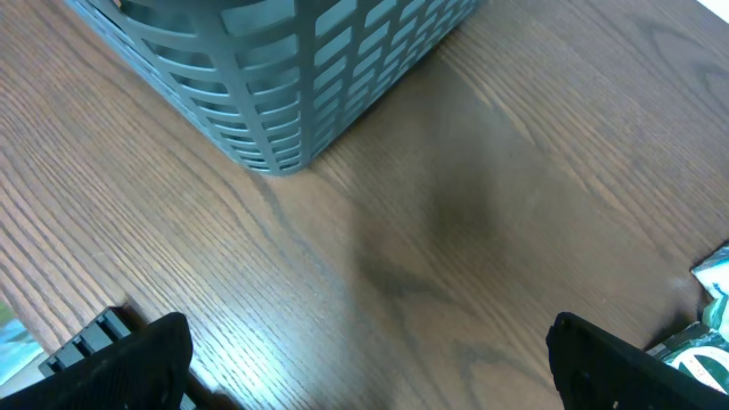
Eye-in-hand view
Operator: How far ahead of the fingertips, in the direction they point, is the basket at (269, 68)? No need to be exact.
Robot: Roughly 4 inches
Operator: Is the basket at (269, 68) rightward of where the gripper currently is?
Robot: No
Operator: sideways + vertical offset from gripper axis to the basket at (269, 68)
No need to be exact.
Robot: Left by 2 inches / up by 2 inches
